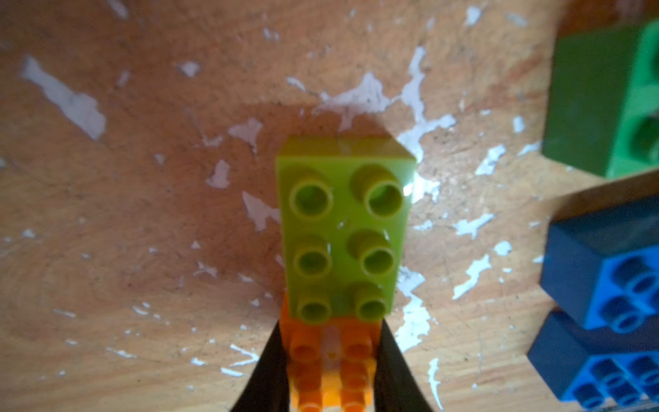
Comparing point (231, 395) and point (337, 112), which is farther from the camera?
point (231, 395)

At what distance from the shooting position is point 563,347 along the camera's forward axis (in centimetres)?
9.9

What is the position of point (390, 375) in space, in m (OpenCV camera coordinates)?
(0.017, 0.048, 0.067)

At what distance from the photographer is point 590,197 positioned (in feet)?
0.27

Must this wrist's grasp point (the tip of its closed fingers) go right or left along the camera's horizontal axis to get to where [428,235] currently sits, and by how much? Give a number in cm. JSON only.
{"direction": "right", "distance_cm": 3.4}

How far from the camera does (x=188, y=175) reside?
68 mm

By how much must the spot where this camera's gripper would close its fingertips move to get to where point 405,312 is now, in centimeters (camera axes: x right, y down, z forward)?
(3.1, -0.5, 0.4)

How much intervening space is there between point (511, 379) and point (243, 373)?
0.14m

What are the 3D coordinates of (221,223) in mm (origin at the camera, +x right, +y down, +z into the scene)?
(-37, 7, 76)

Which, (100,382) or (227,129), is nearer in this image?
(227,129)

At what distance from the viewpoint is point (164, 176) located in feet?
0.22

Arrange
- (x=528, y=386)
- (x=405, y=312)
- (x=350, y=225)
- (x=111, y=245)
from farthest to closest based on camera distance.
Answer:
(x=528, y=386)
(x=405, y=312)
(x=111, y=245)
(x=350, y=225)

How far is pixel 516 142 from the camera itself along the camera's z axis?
7.1cm

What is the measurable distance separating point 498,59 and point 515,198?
43 millimetres

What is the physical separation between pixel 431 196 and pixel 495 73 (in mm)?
36

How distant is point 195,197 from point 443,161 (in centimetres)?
7.7

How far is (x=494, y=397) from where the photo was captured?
0.14m

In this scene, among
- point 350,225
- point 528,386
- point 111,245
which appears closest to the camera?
point 350,225

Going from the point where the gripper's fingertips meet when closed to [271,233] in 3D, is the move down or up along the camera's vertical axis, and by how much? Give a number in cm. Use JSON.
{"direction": "up", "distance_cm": 4.0}

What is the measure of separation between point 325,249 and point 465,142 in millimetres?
52

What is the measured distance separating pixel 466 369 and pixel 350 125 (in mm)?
134

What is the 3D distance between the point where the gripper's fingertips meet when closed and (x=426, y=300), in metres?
0.04

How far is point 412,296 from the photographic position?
0.10m

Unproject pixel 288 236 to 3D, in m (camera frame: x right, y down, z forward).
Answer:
(-0.011, 0.008, 0.057)

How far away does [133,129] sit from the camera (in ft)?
0.20

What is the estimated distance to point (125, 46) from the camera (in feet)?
0.18

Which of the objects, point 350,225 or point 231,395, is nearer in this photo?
point 350,225
